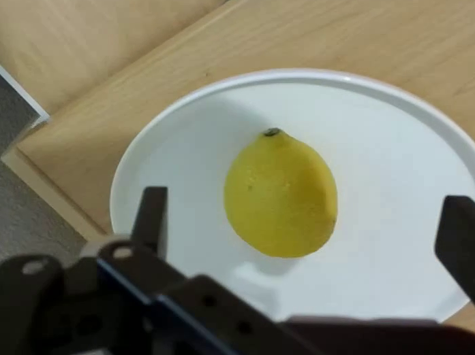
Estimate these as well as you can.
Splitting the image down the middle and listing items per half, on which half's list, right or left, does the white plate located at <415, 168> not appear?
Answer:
left
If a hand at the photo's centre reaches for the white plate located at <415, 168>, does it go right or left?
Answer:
right
